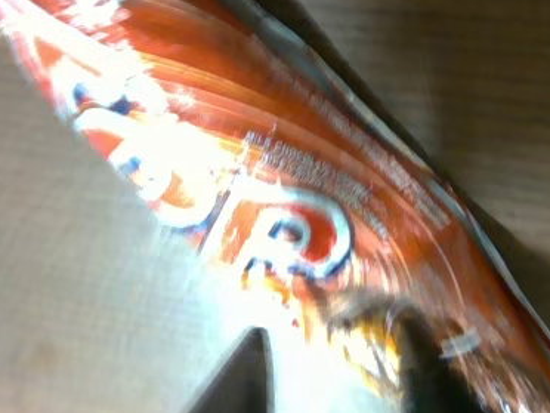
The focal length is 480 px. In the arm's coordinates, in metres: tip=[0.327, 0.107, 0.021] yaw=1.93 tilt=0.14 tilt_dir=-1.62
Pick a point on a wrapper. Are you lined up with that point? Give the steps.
Wrapper: pixel (296, 206)
Spot straight below the gripper: (332, 301)
Offset right in the picture ≈ -0.008 m
Offset up in the picture ≈ 0.024 m
Picture right, in the arm's axes = (cos(yaw), sin(yaw)) = (cos(1.93), sin(1.93)) = (-0.352, 0.936)
Picture up, in the arm's axes = (-sin(yaw), cos(yaw)) = (-0.936, -0.352)
Move = offset right · picture right + offset up · picture up = -0.008 · (-0.352, 0.936) + 0.024 · (-0.936, -0.352) = (-0.020, -0.016) m
Target = tip + move = (0.327, 0.107) + (-0.020, -0.016) = (0.307, 0.091) m
Length of the move = √((-0.020)² + (-0.016)²) = 0.026 m
Lined up (within 0.02 m)? 0.026 ≥ 0.02, so no
